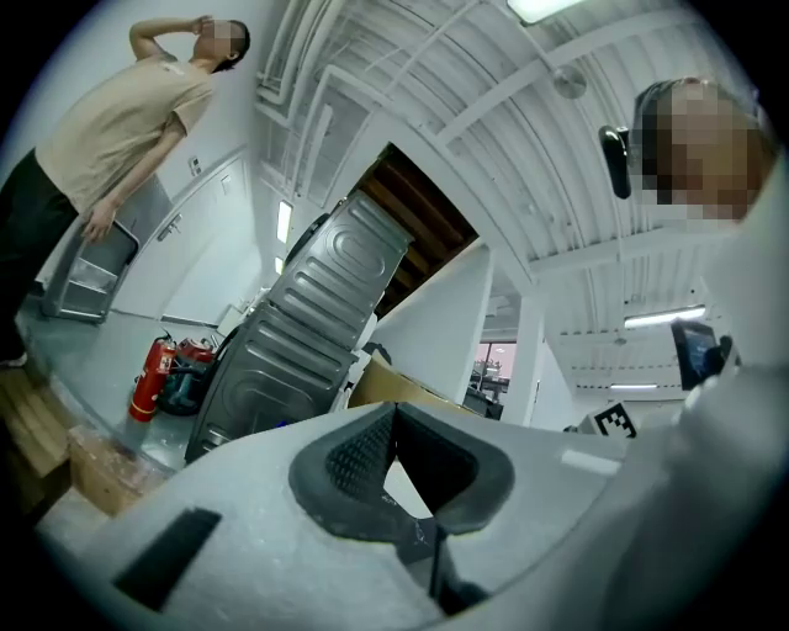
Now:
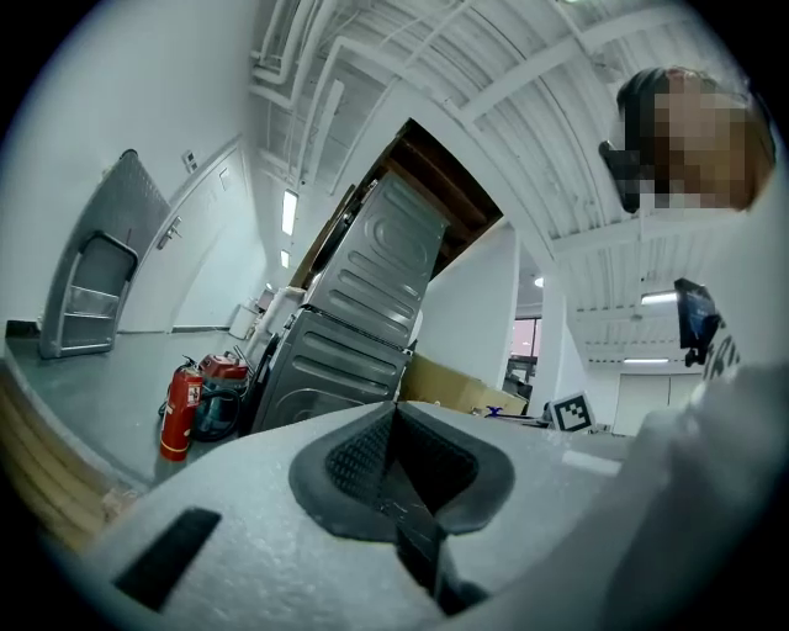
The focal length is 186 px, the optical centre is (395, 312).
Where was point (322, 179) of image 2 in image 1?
[314, 193]
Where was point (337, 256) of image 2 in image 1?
[297, 260]
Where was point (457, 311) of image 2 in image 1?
[429, 326]
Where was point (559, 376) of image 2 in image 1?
[531, 398]
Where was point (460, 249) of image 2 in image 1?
[437, 267]
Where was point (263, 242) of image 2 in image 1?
[259, 247]
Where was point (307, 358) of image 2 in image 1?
[259, 343]
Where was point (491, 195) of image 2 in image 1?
[466, 216]
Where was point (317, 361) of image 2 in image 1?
[267, 348]
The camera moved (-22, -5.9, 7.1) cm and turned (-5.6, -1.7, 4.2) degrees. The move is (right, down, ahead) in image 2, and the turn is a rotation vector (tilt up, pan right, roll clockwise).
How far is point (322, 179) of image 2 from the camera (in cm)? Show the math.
Match in image 1: (314, 193)
Lens distortion: too large to triangulate
Estimated depth ≈ 196.5 cm
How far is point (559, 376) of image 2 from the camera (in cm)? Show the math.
Match in image 1: (531, 398)
Lens distortion: too large to triangulate
Estimated depth ≈ 147.3 cm
